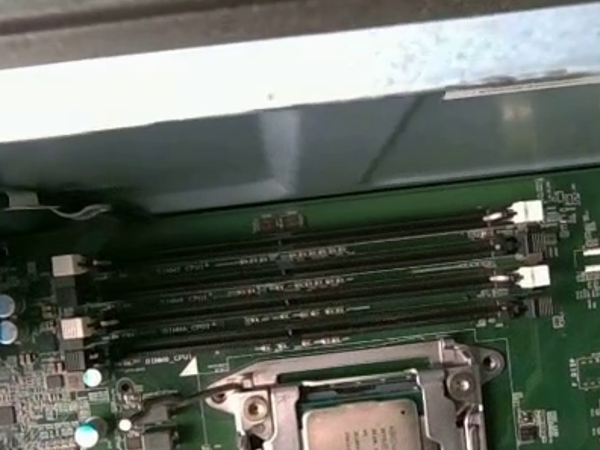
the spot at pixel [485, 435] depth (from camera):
0.20 m
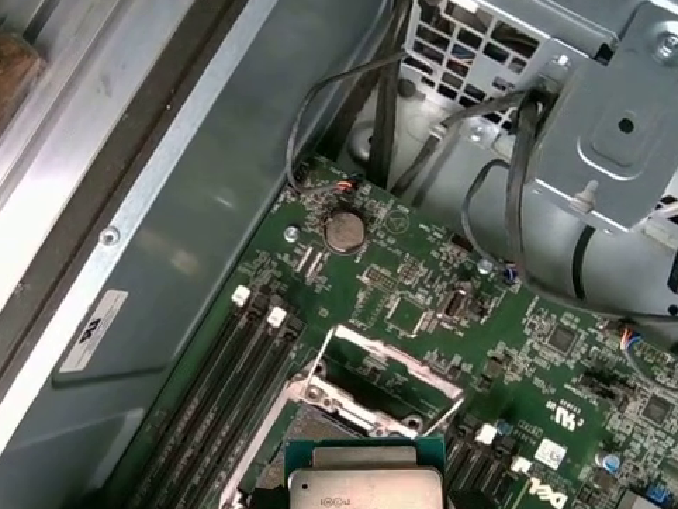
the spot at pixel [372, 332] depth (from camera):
0.28 m
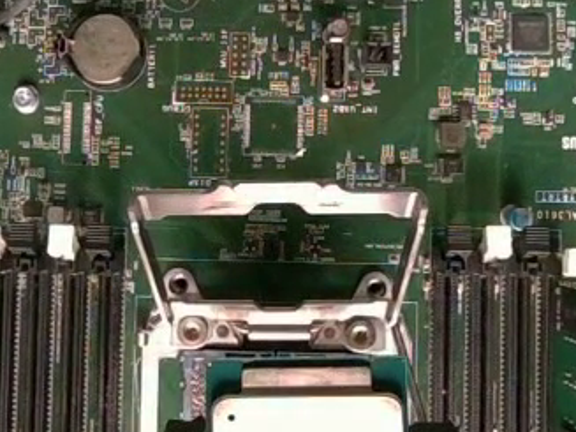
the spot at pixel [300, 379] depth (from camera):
0.15 m
